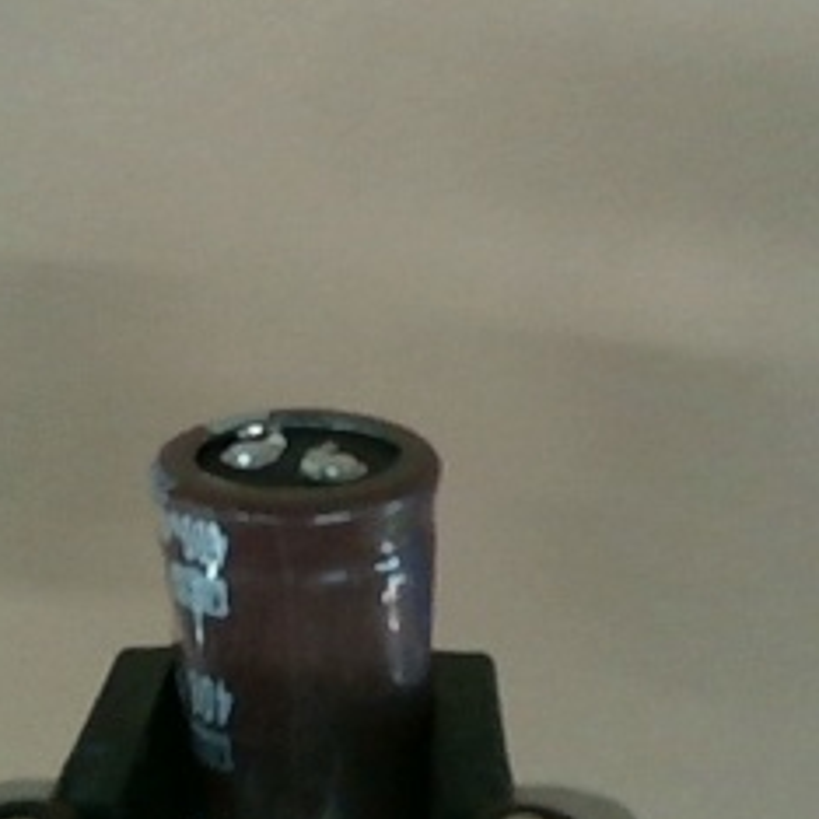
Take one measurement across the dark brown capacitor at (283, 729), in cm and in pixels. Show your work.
True size ≈ 2.4 cm
Endpoints: (190, 729), (432, 729)
Size in pixels = 432 - 190 = 242 px
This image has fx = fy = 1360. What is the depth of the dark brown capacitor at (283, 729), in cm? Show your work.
Distance from the camera = focal length × true size / size in pixels = 1360 × 2.4 / 242 = 13.5 cm
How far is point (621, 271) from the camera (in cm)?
22.9
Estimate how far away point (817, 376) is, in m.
0.233
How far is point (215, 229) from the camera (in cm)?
23.1
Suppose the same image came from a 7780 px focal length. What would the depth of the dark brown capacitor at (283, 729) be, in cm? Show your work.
Distance from the camera = focal length × true size / size in pixels = 7780 × 2.4 / 242 = 77.2 cm
